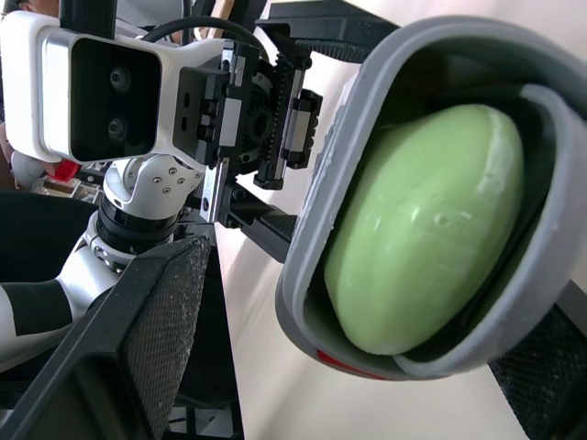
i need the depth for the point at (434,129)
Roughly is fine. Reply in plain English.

The distance between the lens and the point at (434,129) is 6 centimeters.

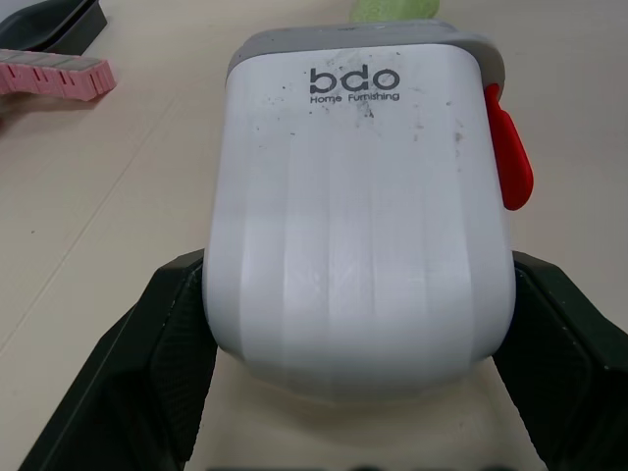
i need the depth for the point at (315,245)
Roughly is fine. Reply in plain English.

The distance between the lens and the point at (315,245) is 7 centimeters.

